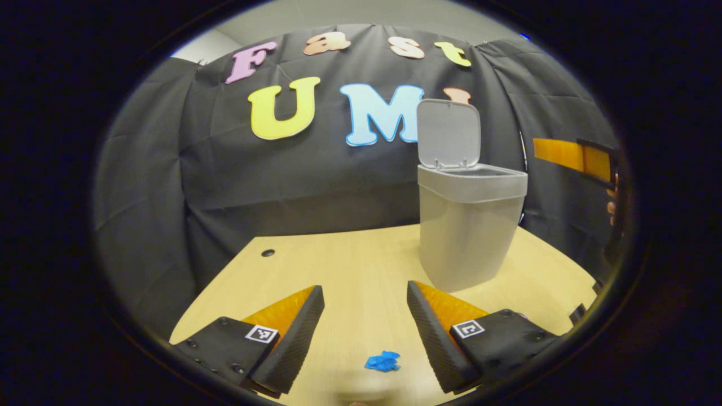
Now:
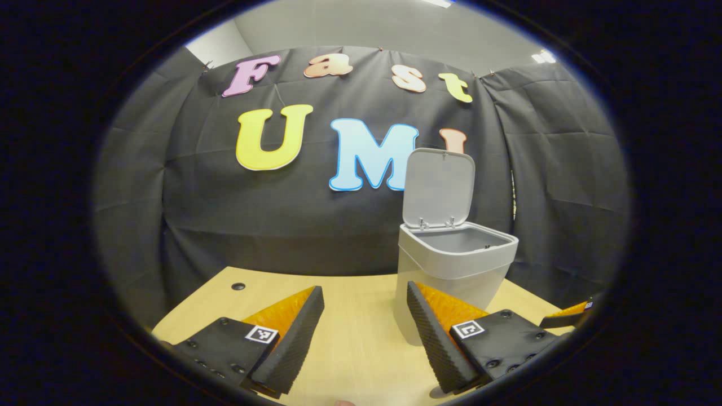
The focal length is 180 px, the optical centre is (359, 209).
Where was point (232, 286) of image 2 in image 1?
[262, 254]
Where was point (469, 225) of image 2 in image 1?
[481, 167]
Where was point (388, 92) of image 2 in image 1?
[389, 59]
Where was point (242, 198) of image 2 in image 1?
[263, 167]
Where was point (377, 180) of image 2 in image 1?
[390, 134]
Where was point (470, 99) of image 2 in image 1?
[469, 63]
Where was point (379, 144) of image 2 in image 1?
[388, 103]
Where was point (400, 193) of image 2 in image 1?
[414, 144]
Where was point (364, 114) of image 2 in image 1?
[369, 80]
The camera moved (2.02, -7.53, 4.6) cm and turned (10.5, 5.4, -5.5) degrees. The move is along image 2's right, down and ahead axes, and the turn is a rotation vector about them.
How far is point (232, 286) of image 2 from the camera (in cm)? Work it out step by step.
Same point in image 1: (262, 254)
Lens distortion: too large to triangulate
Depth by eye ≈ 52.3 cm
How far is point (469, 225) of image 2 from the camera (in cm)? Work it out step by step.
Same point in image 1: (481, 167)
Lens distortion: too large to triangulate
Depth by eye ≈ 42.9 cm
